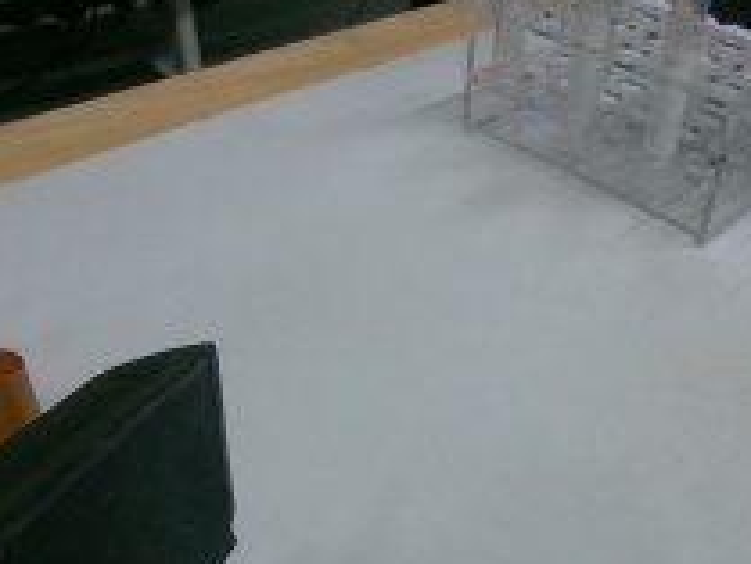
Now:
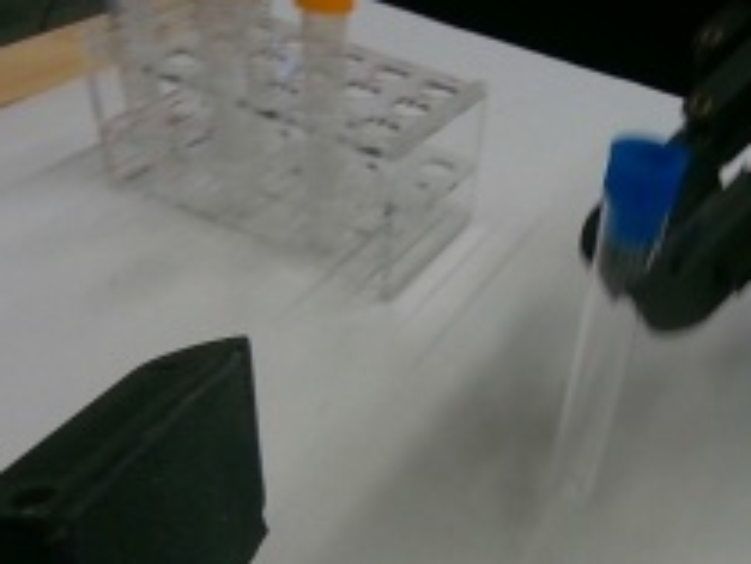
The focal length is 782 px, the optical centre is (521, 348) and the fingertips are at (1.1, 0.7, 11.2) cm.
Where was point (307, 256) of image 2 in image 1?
[632, 198]
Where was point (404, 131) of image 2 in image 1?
[745, 90]
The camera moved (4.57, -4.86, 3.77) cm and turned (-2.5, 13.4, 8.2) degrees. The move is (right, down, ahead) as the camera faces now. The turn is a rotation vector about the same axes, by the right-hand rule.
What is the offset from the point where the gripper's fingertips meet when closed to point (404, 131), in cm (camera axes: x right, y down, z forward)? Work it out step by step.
Match in image 1: (745, 90)
Lens distortion: small
Corrected for the turn = (745, 90) rotated by (2.5, -13.4, -8.2) degrees = (519, 45)
Shift in x = 519 - 404 = 115 px
Pixels from centre = 519 - 521 = -2 px
Depth = (focal length * move right - pixels from centre * move ahead) / shift = (782 * 4.57 - (-2) * 3.77) / 115 = (3573.74 - (-7.54)) / 115 = 3581.28 / 115 = 31.1 cm
Right of the camera = (x - centre x) * depth / focal length = (404 - 521) * 31.1 / 782 = -4.7 cm
Down from the camera = (y - centre y) * depth / focal length = (131 - 348) * 31.1 / 782 = -8.6 cm
From the fingertips = (right, down, depth) - fingertips = (-4.7, -8.6, 31.1) - (1.1, 0.7, 11.2) = (-5.8, -9.3, 19.9) cm
Between the fingers? no
